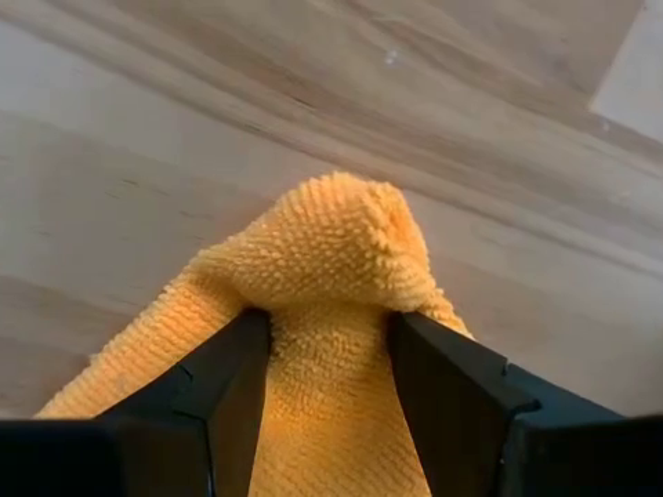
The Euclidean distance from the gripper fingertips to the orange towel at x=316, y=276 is 1.9 centimetres.
